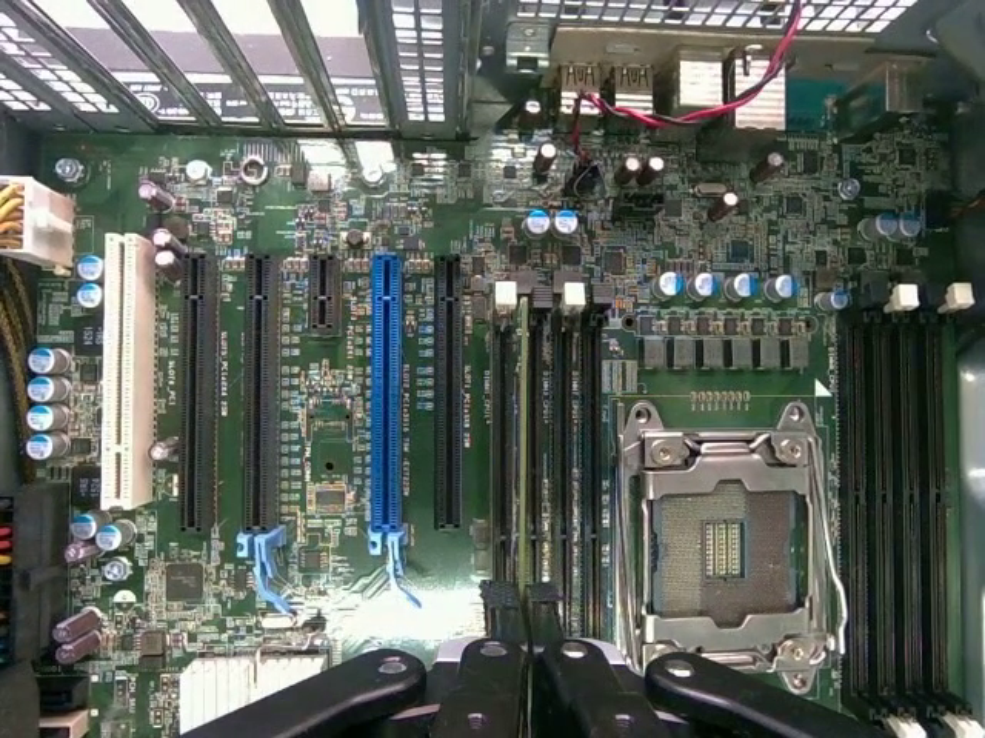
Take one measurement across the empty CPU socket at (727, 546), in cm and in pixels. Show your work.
Real span ≈ 7.7 cm
Endpoints: (614, 545), (825, 547)
Span in pixels = sqrt((825 - 614)^2 + (547 - 545)^2) = 211 px
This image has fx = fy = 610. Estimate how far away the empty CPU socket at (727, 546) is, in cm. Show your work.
Distance from the camera = focal length * real span / span in pixels = 610 * 7.7 / 211 = 22.3 cm
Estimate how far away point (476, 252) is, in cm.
21.0
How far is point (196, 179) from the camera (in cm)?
20.3
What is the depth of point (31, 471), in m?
0.196
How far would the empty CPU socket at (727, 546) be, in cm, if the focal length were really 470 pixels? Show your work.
Distance from the camera = focal length * real span / span in pixels = 470 * 7.7 / 211 = 17.2 cm
